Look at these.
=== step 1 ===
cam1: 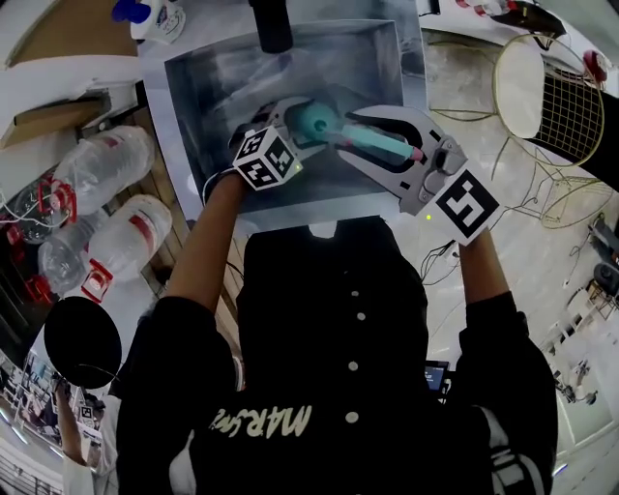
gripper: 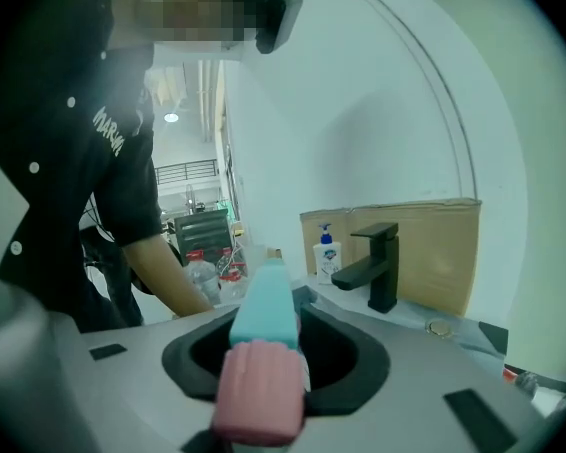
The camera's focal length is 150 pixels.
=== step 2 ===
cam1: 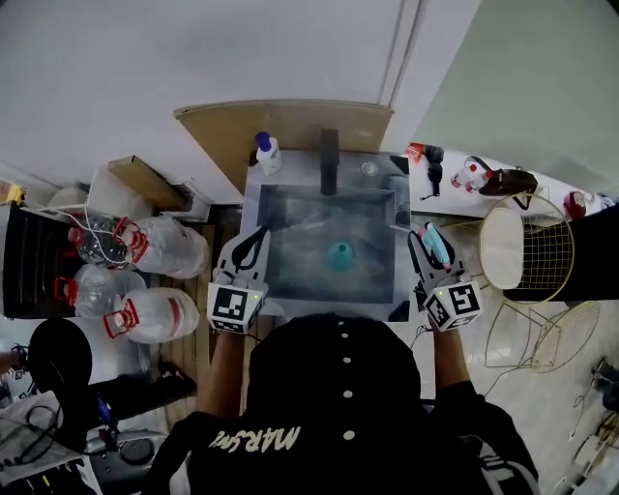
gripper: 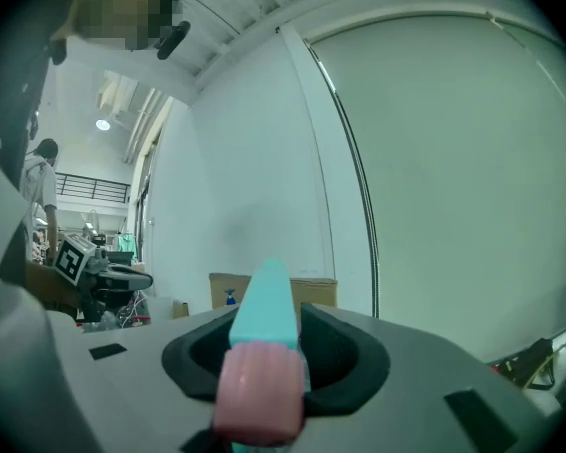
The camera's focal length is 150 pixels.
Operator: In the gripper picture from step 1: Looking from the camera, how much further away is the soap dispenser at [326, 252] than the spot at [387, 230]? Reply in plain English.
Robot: Roughly 6.8 inches.
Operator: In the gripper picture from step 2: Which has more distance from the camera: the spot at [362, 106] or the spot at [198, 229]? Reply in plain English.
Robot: The spot at [198, 229] is further.
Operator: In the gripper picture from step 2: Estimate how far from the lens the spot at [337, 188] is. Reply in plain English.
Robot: Roughly 16.4 inches.
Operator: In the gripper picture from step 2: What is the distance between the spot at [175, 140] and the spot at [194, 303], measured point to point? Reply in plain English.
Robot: 64.2 inches or so.
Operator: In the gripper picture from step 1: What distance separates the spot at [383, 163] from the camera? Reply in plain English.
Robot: Estimated at 12.4 inches.
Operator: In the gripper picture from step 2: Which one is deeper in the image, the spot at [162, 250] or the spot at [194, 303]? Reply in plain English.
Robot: I'd go with the spot at [162, 250].
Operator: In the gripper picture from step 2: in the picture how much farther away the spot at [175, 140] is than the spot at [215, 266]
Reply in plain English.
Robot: It's 23.0 inches farther away.
